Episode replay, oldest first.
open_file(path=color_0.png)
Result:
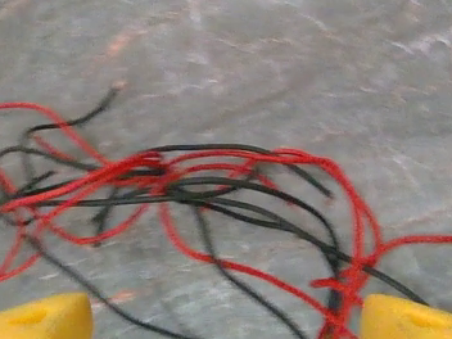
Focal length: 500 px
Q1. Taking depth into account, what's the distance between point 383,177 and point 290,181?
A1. 5.0 centimetres

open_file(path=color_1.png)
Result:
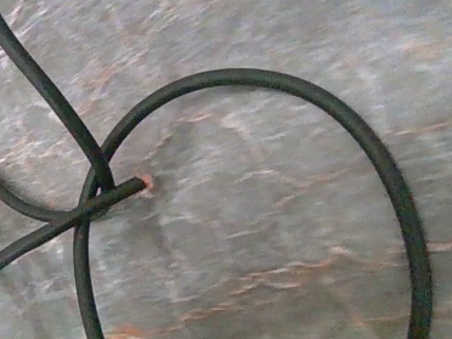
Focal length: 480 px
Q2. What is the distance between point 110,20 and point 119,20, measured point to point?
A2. 0.3 centimetres

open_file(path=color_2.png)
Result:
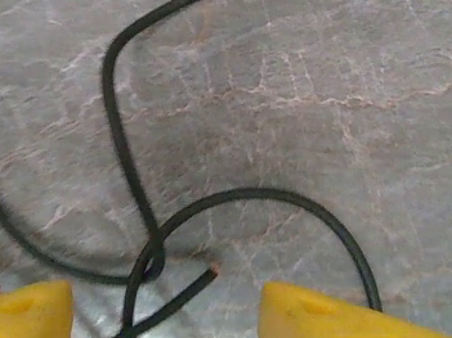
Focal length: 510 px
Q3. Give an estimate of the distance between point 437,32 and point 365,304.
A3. 7.7 centimetres

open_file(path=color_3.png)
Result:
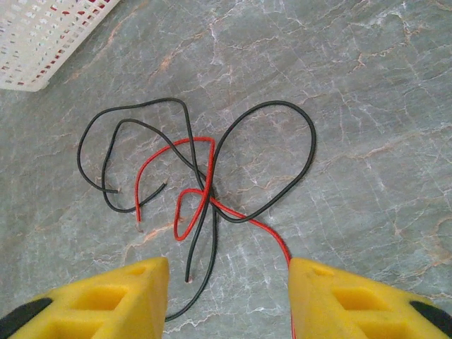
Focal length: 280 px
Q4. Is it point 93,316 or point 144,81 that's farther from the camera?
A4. point 144,81

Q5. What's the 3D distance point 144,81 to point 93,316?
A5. 28.5 centimetres

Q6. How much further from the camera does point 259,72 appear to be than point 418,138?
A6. 6.3 centimetres

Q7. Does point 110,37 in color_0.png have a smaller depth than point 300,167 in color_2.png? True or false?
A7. false

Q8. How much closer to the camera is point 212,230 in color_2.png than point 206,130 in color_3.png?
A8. 10.8 centimetres

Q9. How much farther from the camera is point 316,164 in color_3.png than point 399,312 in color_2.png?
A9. 5.0 centimetres

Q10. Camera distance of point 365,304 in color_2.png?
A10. 15.0 centimetres

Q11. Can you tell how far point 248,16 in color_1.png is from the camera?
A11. 9.7 centimetres

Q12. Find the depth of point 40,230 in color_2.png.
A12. 14.4 centimetres

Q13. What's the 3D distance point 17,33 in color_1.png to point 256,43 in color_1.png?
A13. 6.9 centimetres

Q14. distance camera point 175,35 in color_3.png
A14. 29.4 centimetres

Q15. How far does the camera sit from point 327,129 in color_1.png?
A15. 9.0 centimetres

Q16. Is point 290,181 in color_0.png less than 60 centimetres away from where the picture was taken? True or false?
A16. true

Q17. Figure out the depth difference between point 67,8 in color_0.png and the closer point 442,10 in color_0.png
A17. 10.1 centimetres

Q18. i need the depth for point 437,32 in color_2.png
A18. 13.6 centimetres

